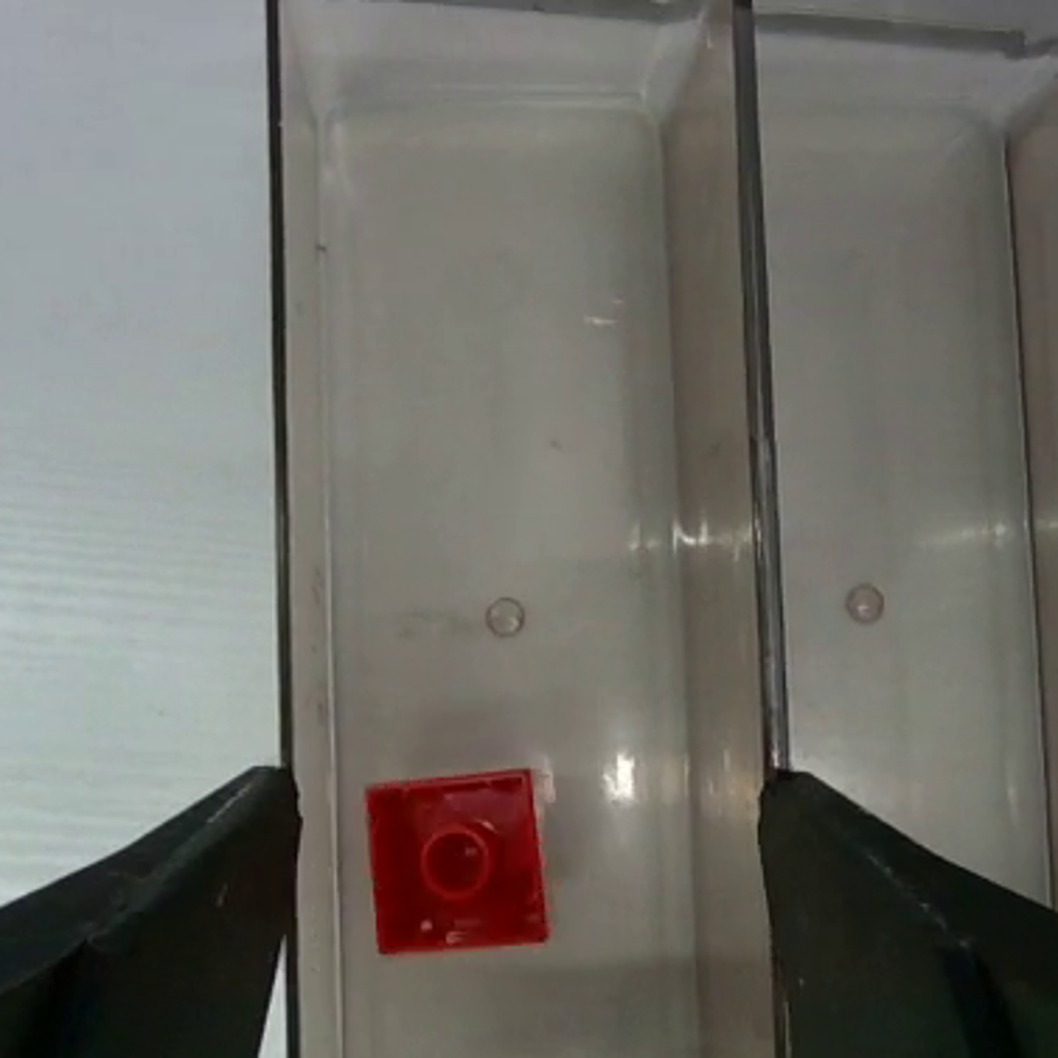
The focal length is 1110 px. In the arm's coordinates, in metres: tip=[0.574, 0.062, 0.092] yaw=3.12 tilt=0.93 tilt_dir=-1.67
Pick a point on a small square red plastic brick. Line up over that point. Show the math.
Small square red plastic brick: pixel (456, 840)
Spot straight below the gripper: (497, 772)
Error right in the picture ≈ -0.008 m
Error up in the picture ≈ -0.013 m
Picture right, in the arm's axes = (cos(yaw), sin(yaw)) = (cos(3.12), sin(3.12)) = (-1.000, 0.022)
Picture up, in the arm's axes = (-sin(yaw), cos(yaw)) = (-0.022, -1.000)
Move = error right · picture right + error up · picture up = -0.008 · (-1.000, 0.022) + (-0.013) · (-0.022, -1.000) = (0.008, 0.013) m
New position = tip + move = (0.574, 0.062) + (0.008, 0.013) = (0.582, 0.075) m
Distance to move = √(0.008² + 0.013²) = 0.015 m
Lined up already (within 0.02 m)? 0.015 < 0.02, so yes
